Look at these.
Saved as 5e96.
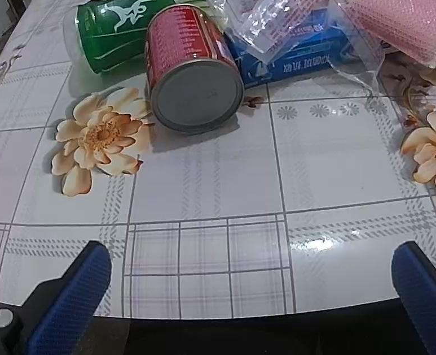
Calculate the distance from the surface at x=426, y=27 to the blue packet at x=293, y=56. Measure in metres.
0.111
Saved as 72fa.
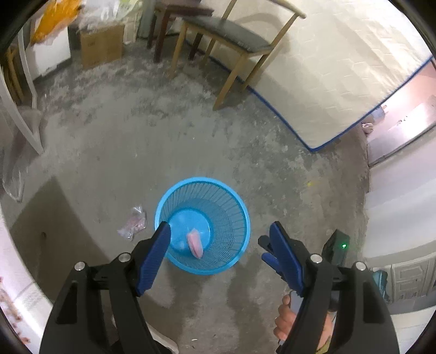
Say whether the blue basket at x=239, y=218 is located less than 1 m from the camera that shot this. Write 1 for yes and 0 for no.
1
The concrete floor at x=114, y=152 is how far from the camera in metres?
0.593
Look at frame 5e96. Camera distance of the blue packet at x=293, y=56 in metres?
0.260
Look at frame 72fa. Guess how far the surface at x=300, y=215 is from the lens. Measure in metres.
0.832
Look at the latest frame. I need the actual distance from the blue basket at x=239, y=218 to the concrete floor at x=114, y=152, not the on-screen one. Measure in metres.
0.555
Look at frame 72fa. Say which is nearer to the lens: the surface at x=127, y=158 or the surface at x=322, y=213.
surface at x=127, y=158
